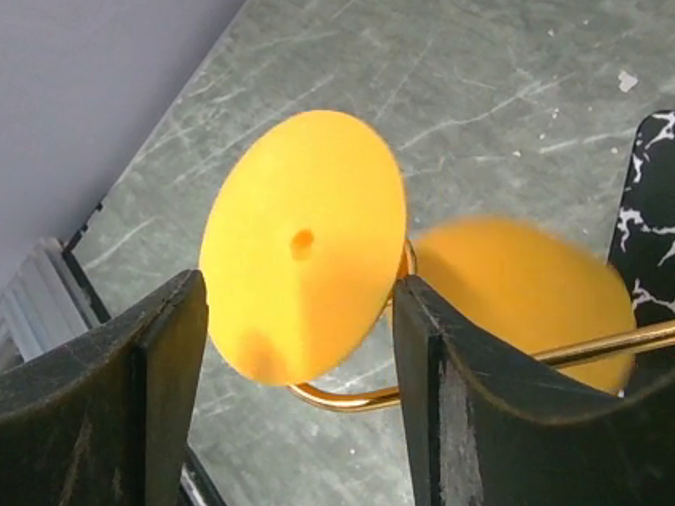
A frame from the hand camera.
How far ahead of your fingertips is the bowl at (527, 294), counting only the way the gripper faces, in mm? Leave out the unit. 44
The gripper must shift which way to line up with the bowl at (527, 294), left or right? right
